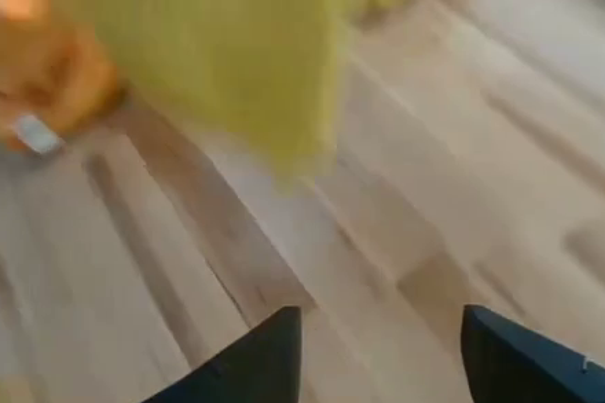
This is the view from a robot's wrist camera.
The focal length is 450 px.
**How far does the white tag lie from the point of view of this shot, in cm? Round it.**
Maybe 36cm.

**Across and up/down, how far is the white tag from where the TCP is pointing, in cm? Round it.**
Shift 26cm left and 1cm up.

